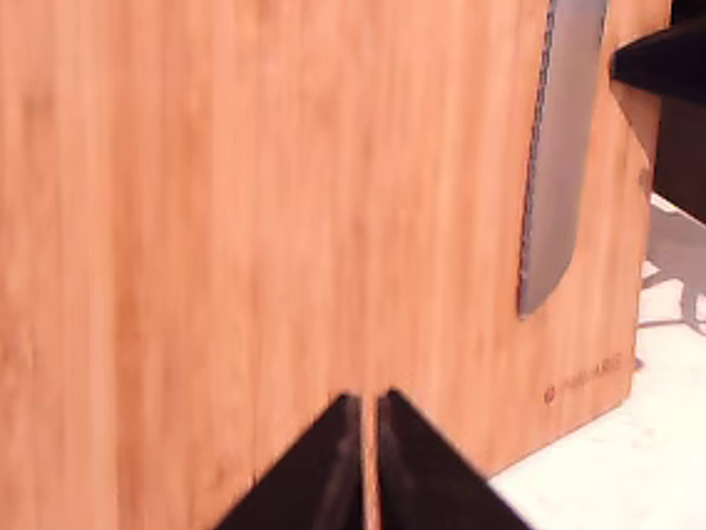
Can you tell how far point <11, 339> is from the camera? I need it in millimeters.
About 215 mm.

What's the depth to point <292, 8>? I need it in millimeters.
About 252 mm.

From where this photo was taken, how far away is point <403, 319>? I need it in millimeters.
About 319 mm.

